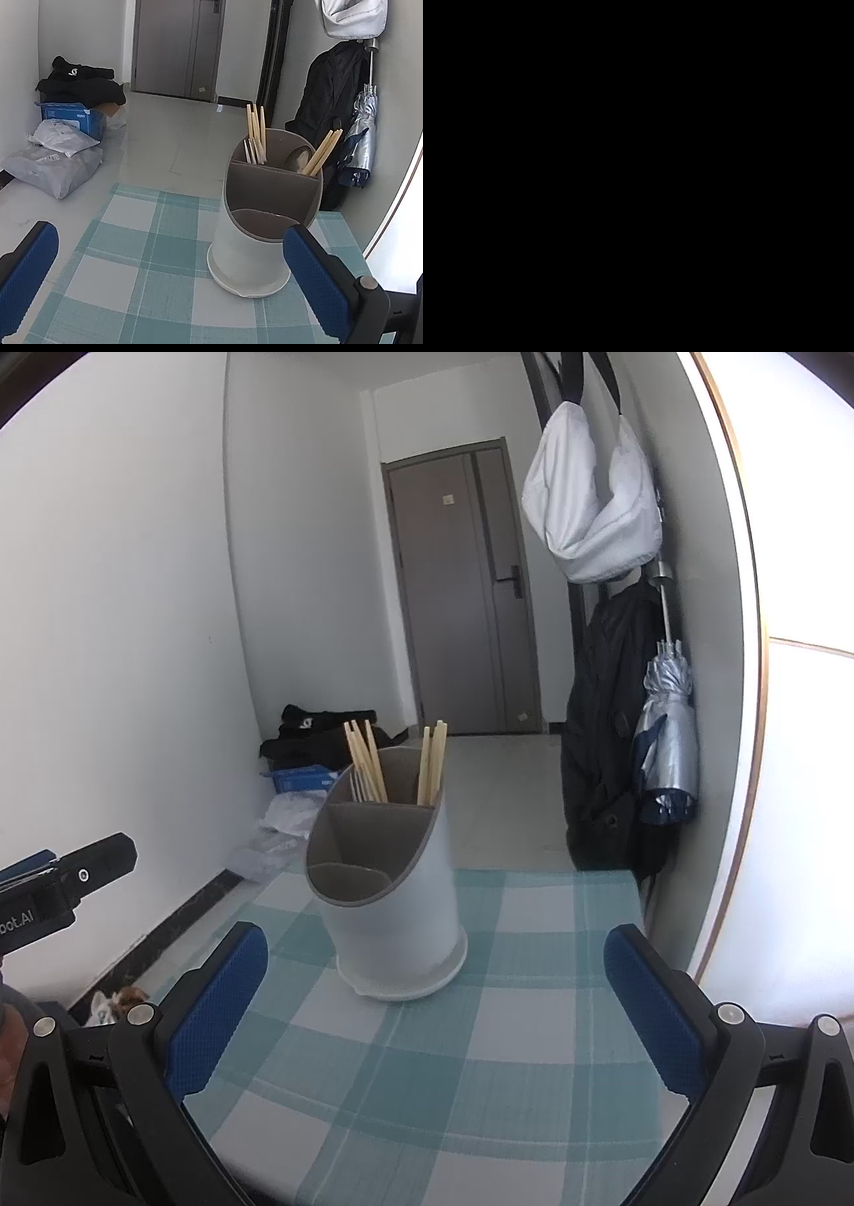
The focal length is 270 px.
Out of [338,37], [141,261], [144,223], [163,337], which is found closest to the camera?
[163,337]

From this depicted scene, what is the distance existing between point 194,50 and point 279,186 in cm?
234.2

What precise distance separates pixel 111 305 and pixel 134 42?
251.6cm

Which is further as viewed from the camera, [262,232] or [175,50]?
[175,50]

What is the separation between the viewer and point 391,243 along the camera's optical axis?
48.8 cm

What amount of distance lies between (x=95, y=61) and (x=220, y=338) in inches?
78.56

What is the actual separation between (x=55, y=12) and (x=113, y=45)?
964mm

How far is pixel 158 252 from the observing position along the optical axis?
1.133 feet

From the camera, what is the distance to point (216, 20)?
2168 millimetres

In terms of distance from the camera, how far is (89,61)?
1.660 meters

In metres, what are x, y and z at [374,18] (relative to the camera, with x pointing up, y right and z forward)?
(0.302, 0.358, 0.416)

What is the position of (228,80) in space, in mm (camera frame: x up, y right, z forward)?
(866, 176, 2459)

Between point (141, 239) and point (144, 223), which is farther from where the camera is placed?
point (144, 223)

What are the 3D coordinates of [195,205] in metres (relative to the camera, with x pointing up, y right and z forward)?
(-0.056, -0.026, 0.454)

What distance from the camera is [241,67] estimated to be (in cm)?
237.9

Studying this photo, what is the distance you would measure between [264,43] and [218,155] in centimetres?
133.6

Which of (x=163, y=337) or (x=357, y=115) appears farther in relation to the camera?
(x=357, y=115)

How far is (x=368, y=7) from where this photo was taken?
40.5 cm

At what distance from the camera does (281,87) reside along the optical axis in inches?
47.64

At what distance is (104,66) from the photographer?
1.920 metres

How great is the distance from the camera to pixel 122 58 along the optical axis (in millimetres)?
2282

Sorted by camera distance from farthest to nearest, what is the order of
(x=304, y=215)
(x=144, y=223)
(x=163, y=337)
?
(x=144, y=223)
(x=304, y=215)
(x=163, y=337)

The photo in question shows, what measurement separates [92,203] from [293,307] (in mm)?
917
